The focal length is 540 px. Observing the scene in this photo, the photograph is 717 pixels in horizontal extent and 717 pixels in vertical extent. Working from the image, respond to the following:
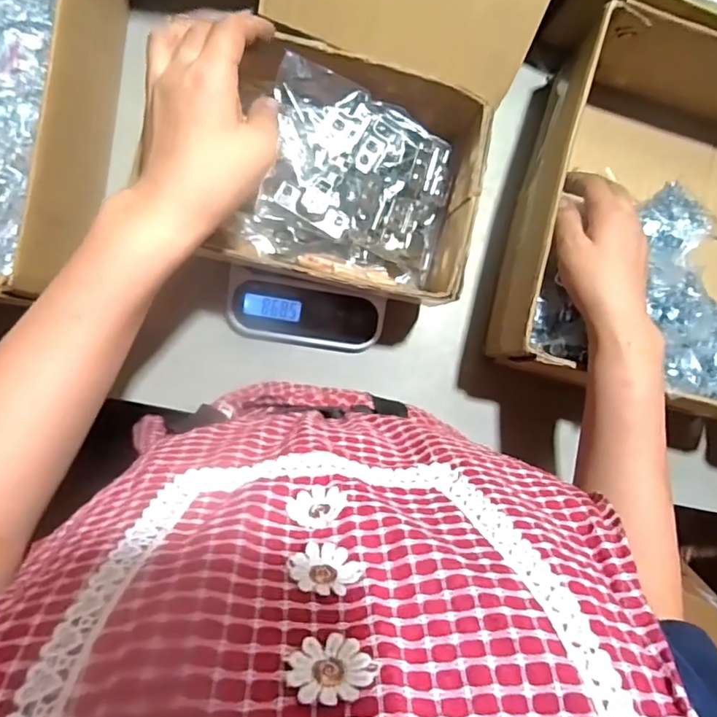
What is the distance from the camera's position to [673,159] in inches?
21.47

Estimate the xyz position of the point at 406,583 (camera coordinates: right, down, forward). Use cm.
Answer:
(2.0, 9.0, 21.8)

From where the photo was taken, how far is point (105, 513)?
10.14 inches

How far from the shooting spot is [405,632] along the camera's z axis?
0.656 feet

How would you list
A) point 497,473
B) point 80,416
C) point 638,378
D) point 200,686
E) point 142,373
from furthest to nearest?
1. point 142,373
2. point 638,378
3. point 80,416
4. point 497,473
5. point 200,686

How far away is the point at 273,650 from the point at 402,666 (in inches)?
1.76

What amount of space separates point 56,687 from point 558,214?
415 mm

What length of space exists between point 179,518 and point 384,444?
129 mm

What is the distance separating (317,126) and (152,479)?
0.301 meters

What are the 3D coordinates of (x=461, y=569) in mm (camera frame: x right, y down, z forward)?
(43, 85, 219)

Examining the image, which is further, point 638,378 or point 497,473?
point 638,378

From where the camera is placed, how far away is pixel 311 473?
0.276 meters

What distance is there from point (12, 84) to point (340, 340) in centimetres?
34.2

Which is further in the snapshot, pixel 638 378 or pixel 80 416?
pixel 638 378

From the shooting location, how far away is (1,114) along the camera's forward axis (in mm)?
442

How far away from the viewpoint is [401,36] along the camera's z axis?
1.506 feet

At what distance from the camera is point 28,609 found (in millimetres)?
196

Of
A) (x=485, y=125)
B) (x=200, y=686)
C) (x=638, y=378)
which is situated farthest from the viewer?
(x=485, y=125)

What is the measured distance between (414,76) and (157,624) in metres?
0.406

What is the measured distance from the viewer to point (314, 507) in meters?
0.254

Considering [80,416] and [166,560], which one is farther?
[80,416]

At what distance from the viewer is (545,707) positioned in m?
0.181

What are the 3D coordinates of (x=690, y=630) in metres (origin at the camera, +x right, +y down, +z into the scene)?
(0.218, 0.178, 0.344)
